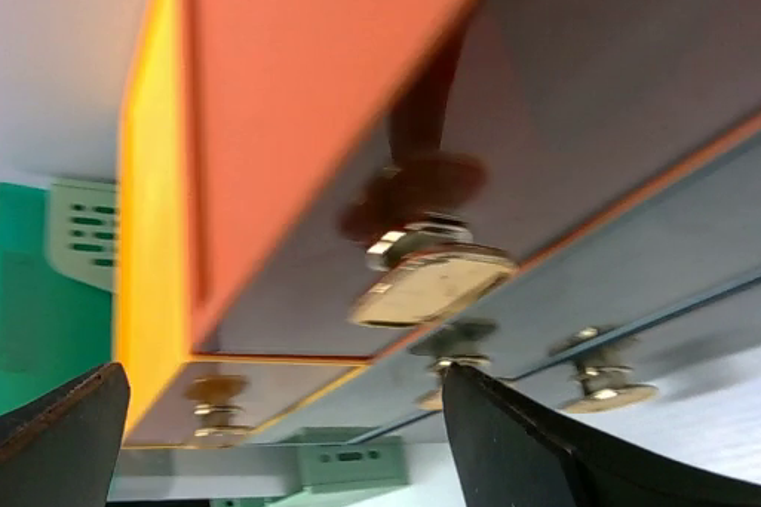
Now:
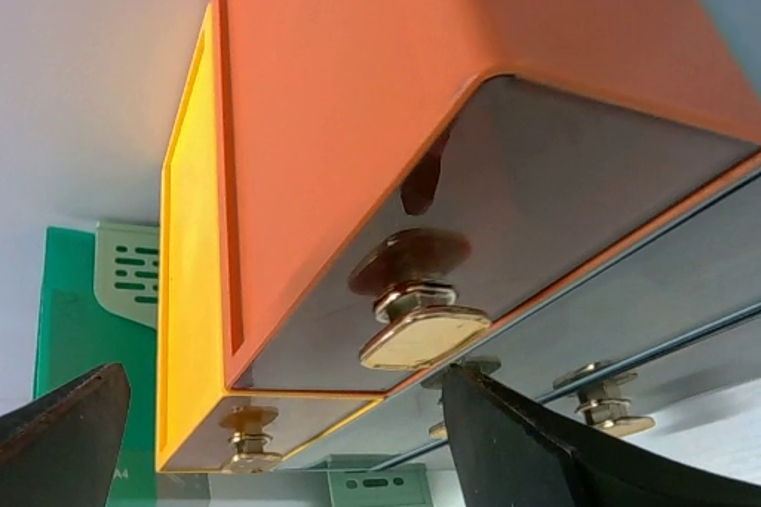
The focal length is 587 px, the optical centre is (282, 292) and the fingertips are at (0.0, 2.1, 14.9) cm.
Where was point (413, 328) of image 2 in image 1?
[415, 276]
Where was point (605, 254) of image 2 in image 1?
[641, 194]
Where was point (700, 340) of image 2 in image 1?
[709, 304]
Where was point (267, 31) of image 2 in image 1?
out of view
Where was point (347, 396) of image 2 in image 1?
[328, 362]
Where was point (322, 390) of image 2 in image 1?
[300, 355]
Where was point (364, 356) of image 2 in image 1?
[354, 312]
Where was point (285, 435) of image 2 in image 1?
[256, 406]
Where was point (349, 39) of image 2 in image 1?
out of view
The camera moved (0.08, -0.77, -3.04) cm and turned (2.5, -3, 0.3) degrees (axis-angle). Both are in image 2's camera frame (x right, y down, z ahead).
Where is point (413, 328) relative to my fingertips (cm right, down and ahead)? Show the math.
In image 1: (415, 276)
Lens distortion: small
Corrected for the turn = (415, 276) rotated by (-2.5, 3, -0.3) degrees = (448, 301)
Shift in x = 448 - 413 = 35 px
Pixels from centre = 448 - 282 = 166 px
Depth = (focal length * move right - pixels from centre * move ahead) / shift = (587 * 0.08 - 166 * (-3.04)) / 35 = (46.96 - (-504.64)) / 35 = 551.6 / 35 = 15.8 cm
Right of the camera = (x - centre x) * depth / focal length = (413 - 282) * 15.8 / 587 = 3.5 cm
Down from the camera = (y - centre y) * depth / focal length = (328 - 292) * 15.8 / 587 = 1.0 cm
From the fingertips = (right, down, depth) - fingertips = (3.5, 1.0, 15.8) - (0.0, 2.1, 14.9) = (3.5, -1.1, 0.9) cm
If I closed now, would that point be between the fingertips? maybe
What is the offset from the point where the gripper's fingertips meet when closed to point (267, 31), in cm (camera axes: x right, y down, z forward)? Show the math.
In image 1: out of view, so can't triangulate
Depth ≈ 22.0 cm
Right of the camera = (x - centre x) * depth / focal length = (267 - 282) * 22.0 / 587 = -0.6 cm
Down from the camera = (y - centre y) * depth / focal length = (31 - 292) * 22.0 / 587 = -9.8 cm
From the fingertips = (right, down, depth) - fingertips = (-0.6, -9.8, 22.0) - (0.0, 2.1, 14.9) = (-0.6, -11.9, 7.1) cm
If I closed now, would that point be between the fingertips? no
